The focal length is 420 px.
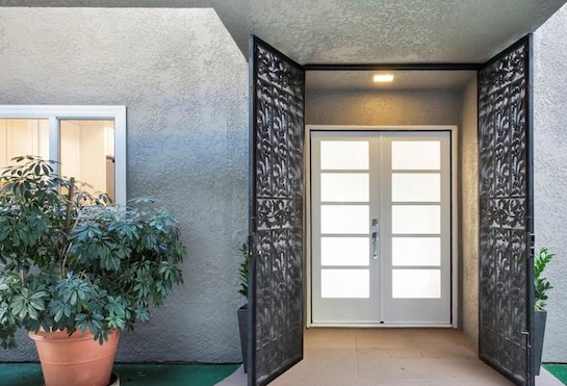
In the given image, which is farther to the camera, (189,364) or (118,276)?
(189,364)

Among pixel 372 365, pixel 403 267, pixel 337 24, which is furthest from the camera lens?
pixel 403 267

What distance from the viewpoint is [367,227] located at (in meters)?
4.87

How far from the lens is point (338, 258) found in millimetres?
4867

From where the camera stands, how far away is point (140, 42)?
4.13 metres

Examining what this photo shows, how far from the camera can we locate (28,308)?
9.44 feet

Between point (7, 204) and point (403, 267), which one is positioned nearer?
point (7, 204)

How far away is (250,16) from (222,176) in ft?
5.18

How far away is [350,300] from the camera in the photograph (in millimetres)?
4838

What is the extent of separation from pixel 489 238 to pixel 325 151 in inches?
80.4

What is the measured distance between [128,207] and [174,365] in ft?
5.18

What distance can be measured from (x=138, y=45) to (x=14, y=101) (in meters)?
1.34

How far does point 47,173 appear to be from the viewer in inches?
129

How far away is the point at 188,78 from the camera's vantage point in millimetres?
4112

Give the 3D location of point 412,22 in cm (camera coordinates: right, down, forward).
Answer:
(94, -124, 304)

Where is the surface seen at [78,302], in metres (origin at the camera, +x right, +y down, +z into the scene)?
(-1.45, 0.78, 2.97)

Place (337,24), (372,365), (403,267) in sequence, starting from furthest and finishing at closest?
(403,267)
(372,365)
(337,24)

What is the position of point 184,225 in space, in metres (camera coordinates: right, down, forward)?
(-0.96, 0.32, 4.09)

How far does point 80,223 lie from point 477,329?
3901 millimetres

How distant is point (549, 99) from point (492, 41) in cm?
101

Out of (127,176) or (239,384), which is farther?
(127,176)

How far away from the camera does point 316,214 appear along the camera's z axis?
490 cm

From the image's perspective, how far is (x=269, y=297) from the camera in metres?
3.35
